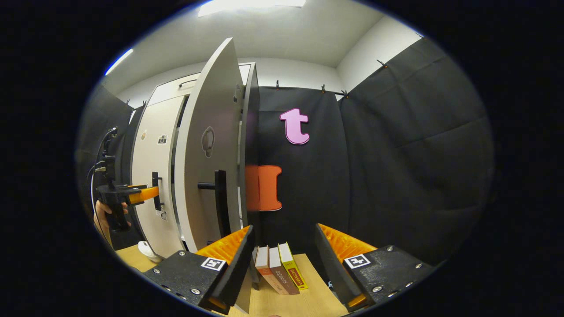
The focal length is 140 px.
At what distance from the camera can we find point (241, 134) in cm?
39.5

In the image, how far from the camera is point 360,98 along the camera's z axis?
837 mm

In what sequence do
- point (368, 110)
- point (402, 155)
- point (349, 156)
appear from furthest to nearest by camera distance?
point (349, 156) → point (368, 110) → point (402, 155)

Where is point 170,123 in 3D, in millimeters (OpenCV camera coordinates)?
(-415, -163, 378)

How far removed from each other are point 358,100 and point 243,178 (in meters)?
1.02

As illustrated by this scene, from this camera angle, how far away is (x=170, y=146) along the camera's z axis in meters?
0.37

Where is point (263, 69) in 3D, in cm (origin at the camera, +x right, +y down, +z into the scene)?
(-30.1, -160.2, 170.8)

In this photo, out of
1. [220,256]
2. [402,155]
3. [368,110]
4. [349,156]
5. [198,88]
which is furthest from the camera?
[349,156]

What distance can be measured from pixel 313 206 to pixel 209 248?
89.0cm

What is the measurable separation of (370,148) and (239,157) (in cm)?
79.4

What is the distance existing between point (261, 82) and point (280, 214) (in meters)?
1.84

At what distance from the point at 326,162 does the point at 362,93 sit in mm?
664

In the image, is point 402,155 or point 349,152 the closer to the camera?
point 402,155

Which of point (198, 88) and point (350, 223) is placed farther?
point (350, 223)

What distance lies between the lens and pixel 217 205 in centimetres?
16.2

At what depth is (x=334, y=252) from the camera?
0.08 metres

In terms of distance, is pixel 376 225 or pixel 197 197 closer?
pixel 197 197

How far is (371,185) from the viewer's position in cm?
75.0

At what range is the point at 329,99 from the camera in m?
1.04

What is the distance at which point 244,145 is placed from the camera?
1.277 feet

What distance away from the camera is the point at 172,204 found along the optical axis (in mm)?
344

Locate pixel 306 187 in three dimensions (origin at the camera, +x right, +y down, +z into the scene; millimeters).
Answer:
(159, 194, 911)

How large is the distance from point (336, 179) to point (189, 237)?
0.95 m
